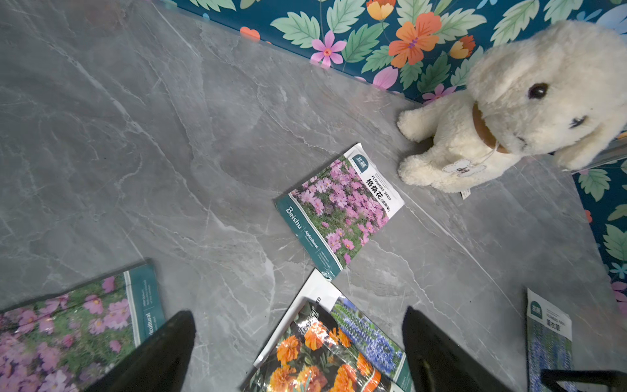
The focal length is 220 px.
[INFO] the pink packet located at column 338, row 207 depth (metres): 0.302
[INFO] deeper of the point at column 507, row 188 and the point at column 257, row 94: point at column 507, row 188
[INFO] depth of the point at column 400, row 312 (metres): 0.291
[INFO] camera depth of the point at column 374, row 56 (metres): 0.381
